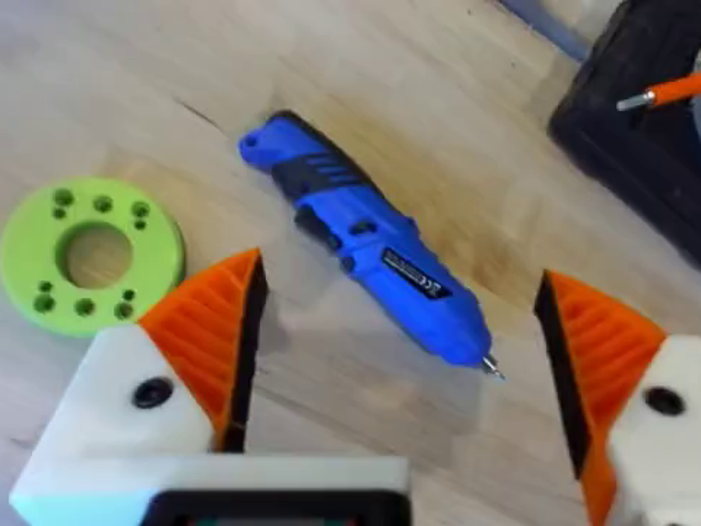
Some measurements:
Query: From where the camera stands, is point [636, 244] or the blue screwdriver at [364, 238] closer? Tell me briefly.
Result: I'd say the blue screwdriver at [364, 238].
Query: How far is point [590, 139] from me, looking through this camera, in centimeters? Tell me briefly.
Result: Somewhere near 39 cm.
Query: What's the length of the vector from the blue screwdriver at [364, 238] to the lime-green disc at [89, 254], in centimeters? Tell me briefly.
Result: I'd say 16 cm.
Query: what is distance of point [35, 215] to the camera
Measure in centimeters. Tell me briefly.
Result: Around 30 cm.
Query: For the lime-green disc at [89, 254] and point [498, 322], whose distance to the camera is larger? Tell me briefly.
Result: point [498, 322]
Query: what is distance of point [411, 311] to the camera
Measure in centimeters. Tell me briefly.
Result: It's about 33 cm away.
